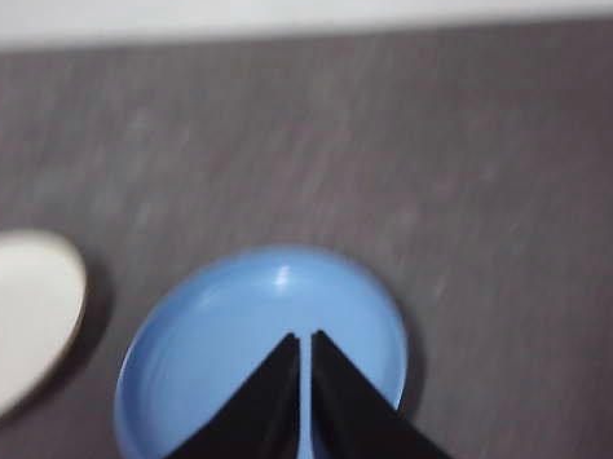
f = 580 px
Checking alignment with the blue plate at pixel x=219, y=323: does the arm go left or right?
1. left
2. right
1

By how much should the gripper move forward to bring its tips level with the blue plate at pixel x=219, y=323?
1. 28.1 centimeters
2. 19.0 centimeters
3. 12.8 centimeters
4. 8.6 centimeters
1

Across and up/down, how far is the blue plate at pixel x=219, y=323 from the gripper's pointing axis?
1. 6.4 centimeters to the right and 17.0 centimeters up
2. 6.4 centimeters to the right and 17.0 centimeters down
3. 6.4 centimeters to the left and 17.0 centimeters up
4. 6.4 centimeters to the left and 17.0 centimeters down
4

